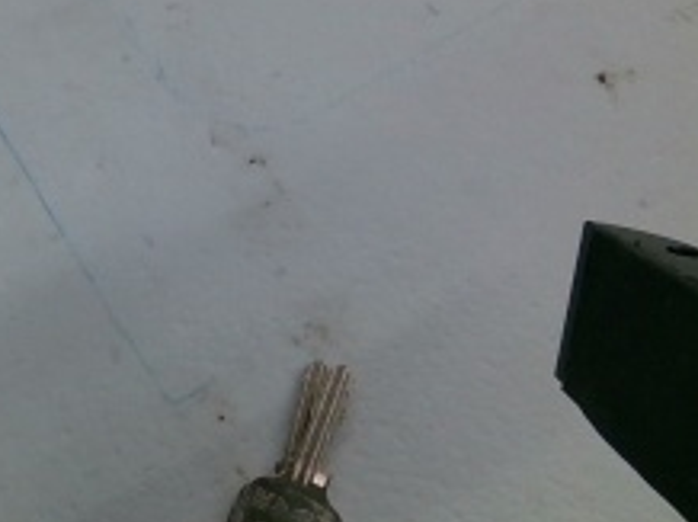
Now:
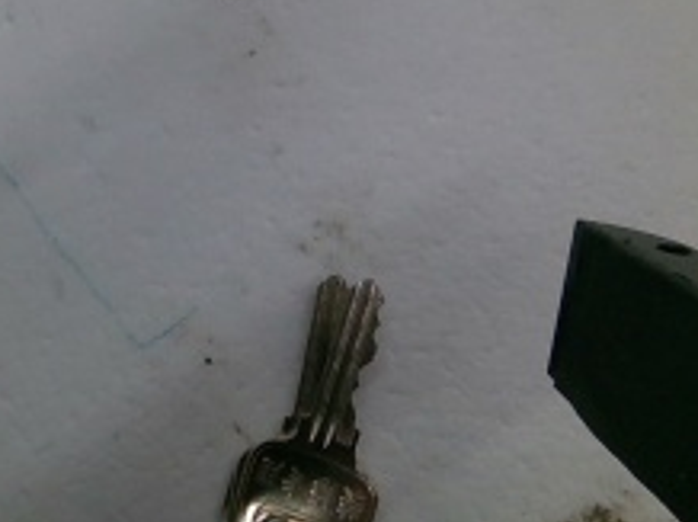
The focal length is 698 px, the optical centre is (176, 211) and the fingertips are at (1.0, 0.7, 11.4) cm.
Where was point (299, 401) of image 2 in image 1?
[286, 452]
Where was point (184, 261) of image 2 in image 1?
[208, 343]
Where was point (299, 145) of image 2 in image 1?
[298, 269]
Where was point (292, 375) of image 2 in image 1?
[283, 434]
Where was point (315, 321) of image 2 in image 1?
[301, 394]
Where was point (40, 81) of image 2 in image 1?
[116, 210]
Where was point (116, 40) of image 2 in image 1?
[173, 187]
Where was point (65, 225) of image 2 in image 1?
[125, 311]
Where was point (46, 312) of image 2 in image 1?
[104, 371]
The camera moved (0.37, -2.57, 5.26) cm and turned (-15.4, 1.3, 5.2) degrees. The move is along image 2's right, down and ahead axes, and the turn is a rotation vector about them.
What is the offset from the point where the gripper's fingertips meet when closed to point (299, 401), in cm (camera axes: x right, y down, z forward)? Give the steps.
In image 1: (286, 452)
Lens distortion: small
Without the rotation = (286, 452) rotated by (15.4, -1.3, -5.2) degrees = (277, 246)
Parallax in y = 246 - 401 = -155 px
Pixels from centre = 246 - 211 = 35 px
Depth = (focal length × move down - pixels from centre × move ahead) / parallax = (698 × (-2.57) - 35 × 5.26) / (-155) = (-1793.86 - 184.1) / (-155) = -1977.96 / (-155) = 12.8 cm
Right of the camera = (x - centre x) × depth / focal length = (299 - 176) × 12.8 / 698 = 2.3 cm
Down from the camera = (y - centre y) × depth / focal length = (401 - 211) × 12.8 / 698 = 3.5 cm
Offset = (right, down, depth) - fingertips = (2.3, 3.5, 12.8) - (1.0, 0.7, 11.4) = (1.3, 2.8, 1.4) cm
Between the fingers? no
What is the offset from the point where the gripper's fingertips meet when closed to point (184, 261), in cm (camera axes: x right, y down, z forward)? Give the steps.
In image 1: (208, 343)
Lens distortion: small
Without the rotation = (208, 343) rotated by (15.4, -1.3, -5.2) degrees = (195, 151)
Parallax in y = 151 - 261 = -110 px
Pixels from centre = 151 - 211 = -60 px
Depth = (focal length × move down - pixels from centre × move ahead) / parallax = (698 × (-2.57) - (-60) × 5.26) / (-110) = (-1793.86 - (-315.6)) / (-110) = -1478.26 / (-110) = 13.4 cm
Right of the camera = (x - centre x) × depth / focal length = (184 - 176) × 13.4 / 698 = 0.2 cm
Down from the camera = (y - centre y) × depth / focal length = (261 - 211) × 13.4 / 698 = 1.0 cm
Offset = (right, down, depth) - fingertips = (0.2, 1.0, 13.4) - (1.0, 0.7, 11.4) = (-0.8, 0.3, 2.0) cm
Between the fingers? no
